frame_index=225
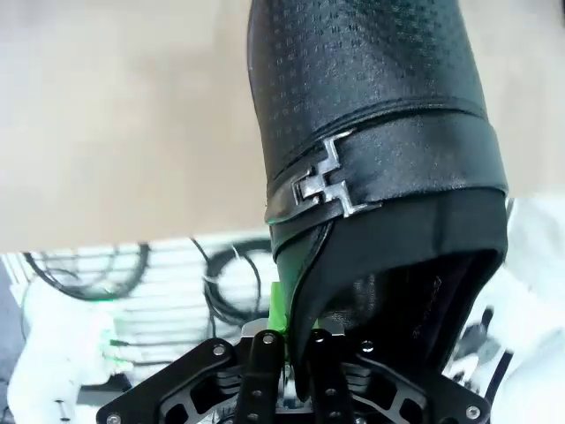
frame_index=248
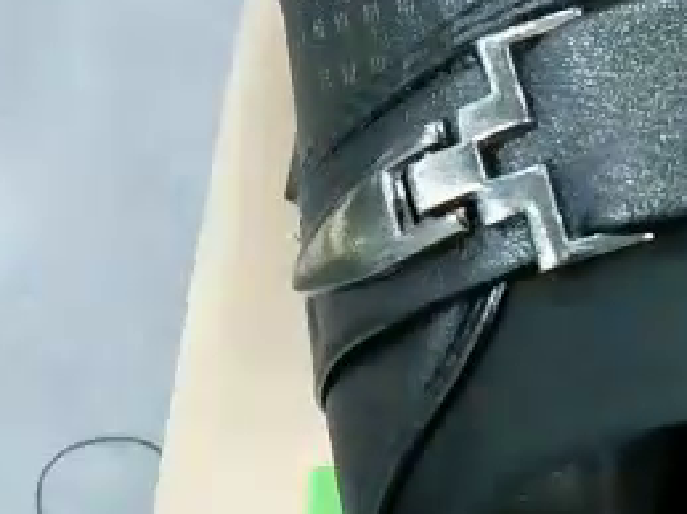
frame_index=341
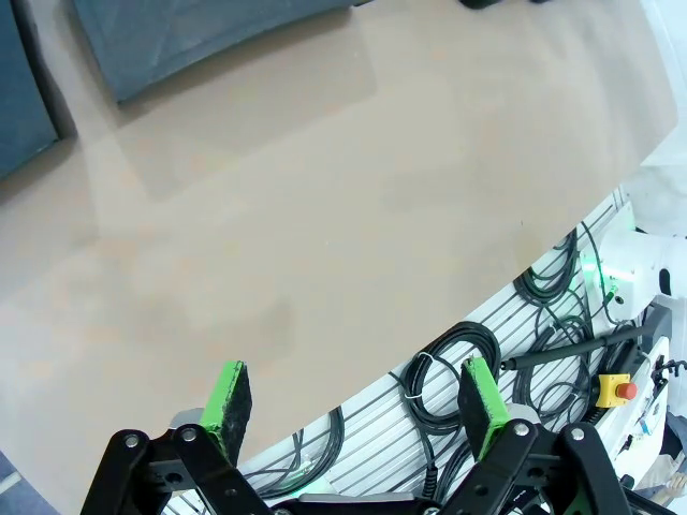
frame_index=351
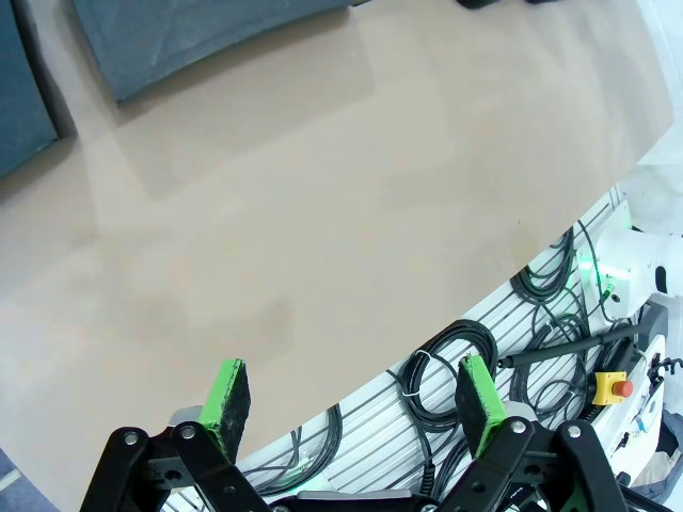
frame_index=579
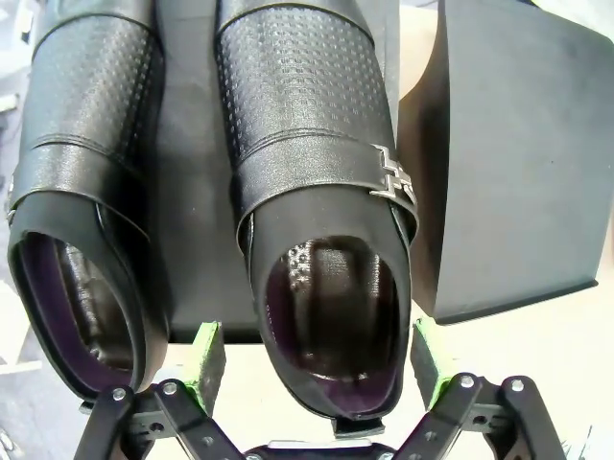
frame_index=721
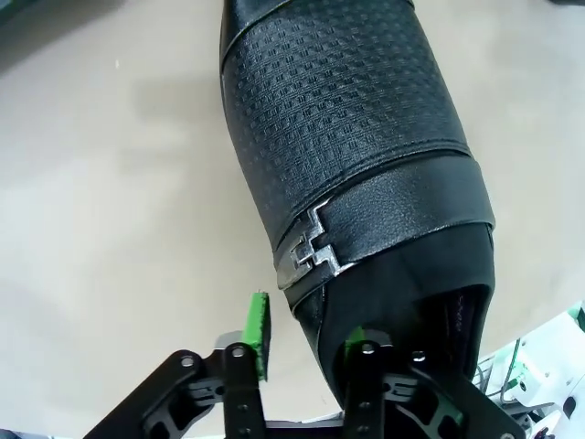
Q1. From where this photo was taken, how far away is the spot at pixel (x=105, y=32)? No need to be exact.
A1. Its depth is about 0.13m.

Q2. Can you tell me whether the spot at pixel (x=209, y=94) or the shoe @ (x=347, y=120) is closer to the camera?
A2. The shoe @ (x=347, y=120) is nearer.

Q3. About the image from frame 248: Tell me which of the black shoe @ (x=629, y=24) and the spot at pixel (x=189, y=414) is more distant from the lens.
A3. The spot at pixel (x=189, y=414), I'd say.

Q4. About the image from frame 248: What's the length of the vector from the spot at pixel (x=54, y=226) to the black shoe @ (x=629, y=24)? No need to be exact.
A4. roughly 1.23m

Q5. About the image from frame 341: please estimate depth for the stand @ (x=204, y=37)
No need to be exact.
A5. Around 0.21m.

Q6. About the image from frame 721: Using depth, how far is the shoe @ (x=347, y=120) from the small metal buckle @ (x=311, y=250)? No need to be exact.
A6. That's roughly 0.04m.

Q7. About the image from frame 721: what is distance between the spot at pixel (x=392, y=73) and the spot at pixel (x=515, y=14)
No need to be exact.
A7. Around 0.15m, point to point.

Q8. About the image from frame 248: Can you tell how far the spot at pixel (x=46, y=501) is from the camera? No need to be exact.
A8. 1.25m.

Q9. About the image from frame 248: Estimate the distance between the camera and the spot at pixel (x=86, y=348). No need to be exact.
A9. It's about 1.24m away.

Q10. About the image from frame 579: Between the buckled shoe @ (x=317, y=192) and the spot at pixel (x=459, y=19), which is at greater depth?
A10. It would be the spot at pixel (x=459, y=19).

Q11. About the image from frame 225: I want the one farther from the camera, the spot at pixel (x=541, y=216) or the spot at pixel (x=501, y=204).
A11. The spot at pixel (x=541, y=216) is more distant.

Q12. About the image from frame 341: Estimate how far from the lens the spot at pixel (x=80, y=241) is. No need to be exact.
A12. Around 0.26m.

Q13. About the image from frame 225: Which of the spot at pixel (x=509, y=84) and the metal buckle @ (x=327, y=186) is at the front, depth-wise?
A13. the metal buckle @ (x=327, y=186)

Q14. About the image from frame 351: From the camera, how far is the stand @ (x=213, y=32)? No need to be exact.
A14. Somewhere near 0.21m.

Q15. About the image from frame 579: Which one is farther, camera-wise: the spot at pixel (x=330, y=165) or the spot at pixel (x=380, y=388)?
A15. Farther: the spot at pixel (x=380, y=388)

